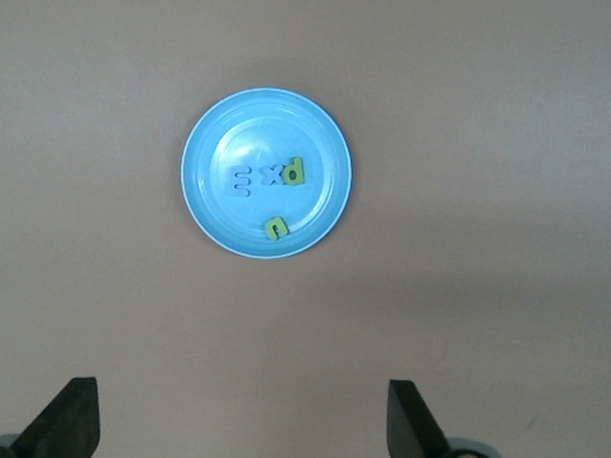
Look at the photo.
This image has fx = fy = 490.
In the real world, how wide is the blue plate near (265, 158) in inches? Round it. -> 8 inches
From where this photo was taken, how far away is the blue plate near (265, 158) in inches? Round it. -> 23 inches
